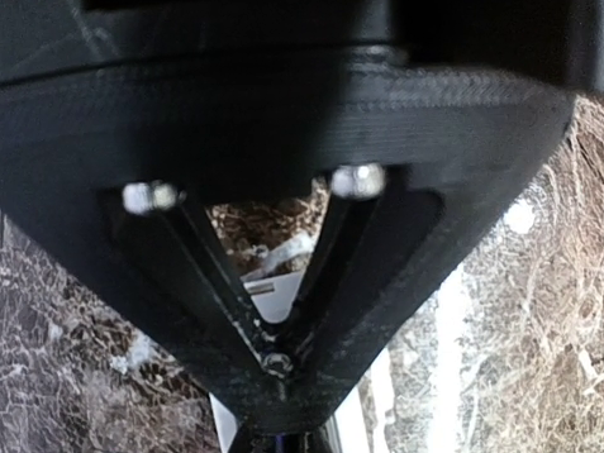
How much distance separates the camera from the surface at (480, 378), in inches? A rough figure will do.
5
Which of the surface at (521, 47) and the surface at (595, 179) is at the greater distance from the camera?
surface at (595, 179)
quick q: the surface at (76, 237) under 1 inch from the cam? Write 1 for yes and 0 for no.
0
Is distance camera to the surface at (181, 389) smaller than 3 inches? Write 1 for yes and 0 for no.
0
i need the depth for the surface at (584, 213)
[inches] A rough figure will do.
5
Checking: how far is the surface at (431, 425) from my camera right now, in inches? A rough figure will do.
5
